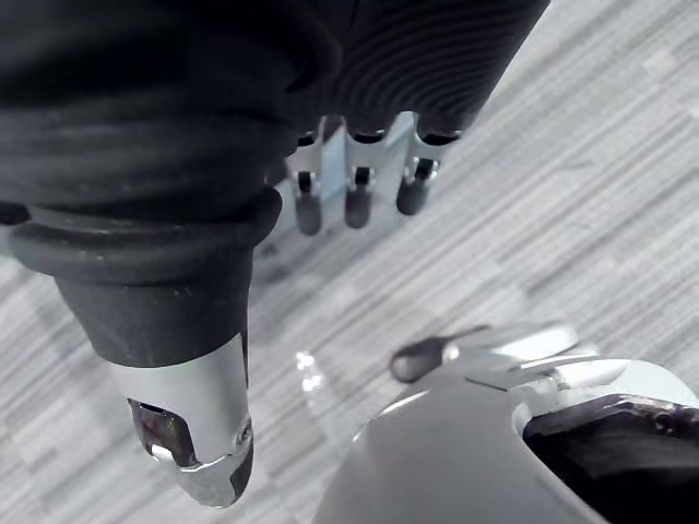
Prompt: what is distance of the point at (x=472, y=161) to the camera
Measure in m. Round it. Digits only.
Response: 0.55

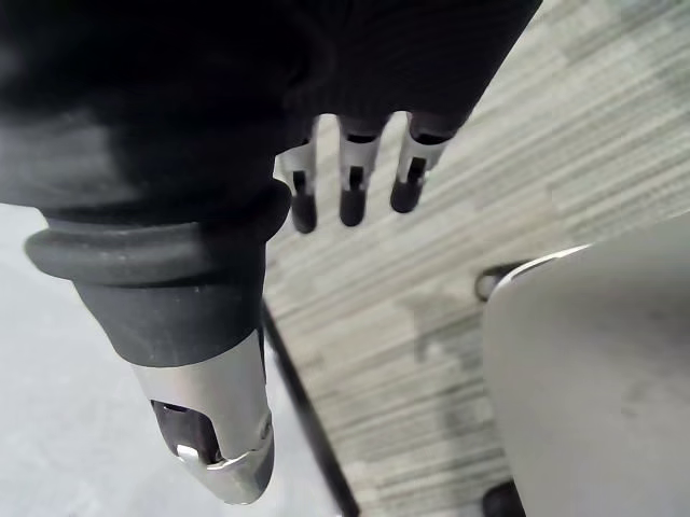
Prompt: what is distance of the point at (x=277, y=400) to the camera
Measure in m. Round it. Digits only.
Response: 0.59

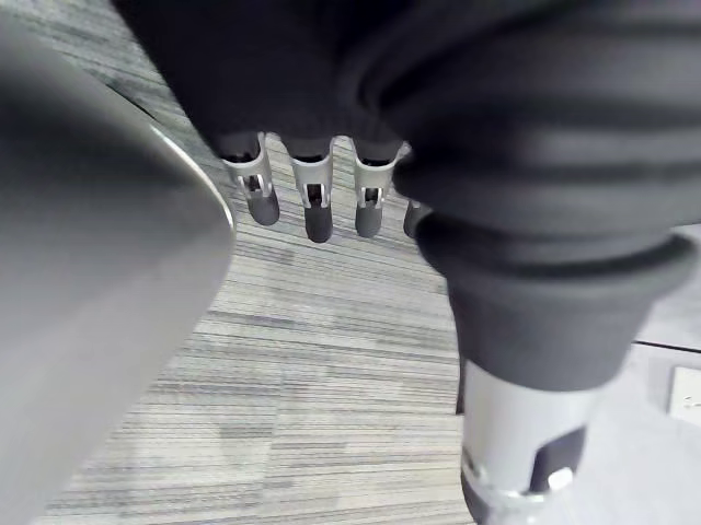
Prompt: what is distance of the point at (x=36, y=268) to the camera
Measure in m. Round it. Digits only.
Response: 0.11

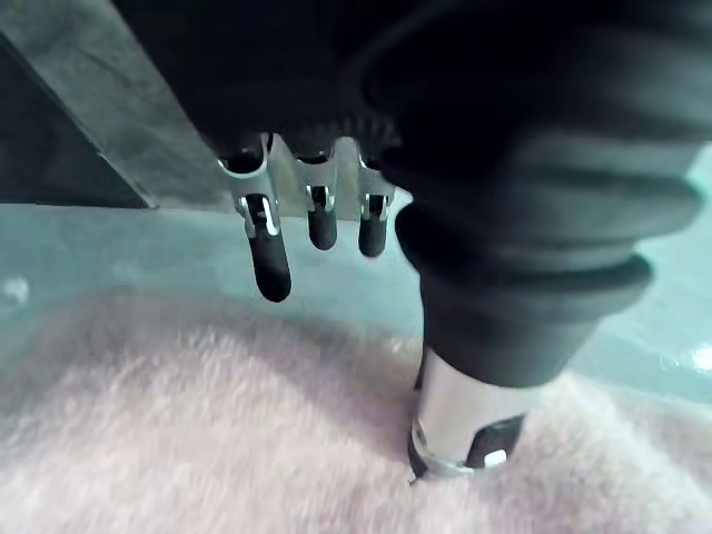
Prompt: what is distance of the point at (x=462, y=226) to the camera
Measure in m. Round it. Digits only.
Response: 0.06

